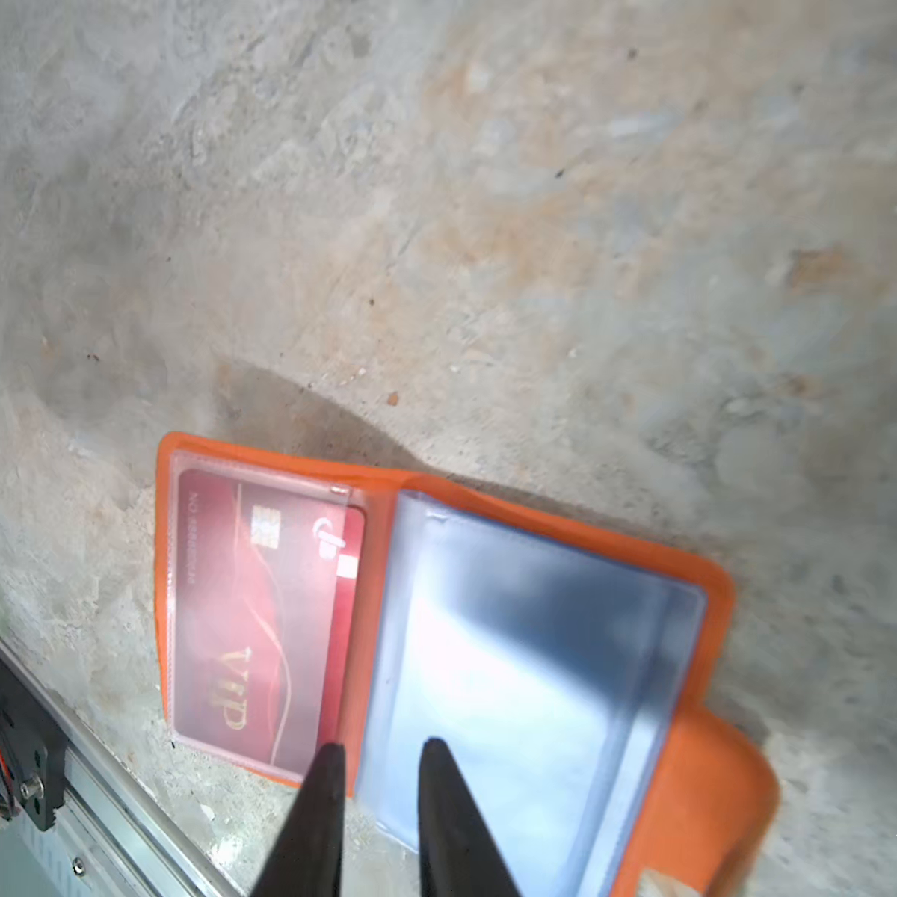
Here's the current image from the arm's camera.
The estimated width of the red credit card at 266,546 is 5.3 cm.
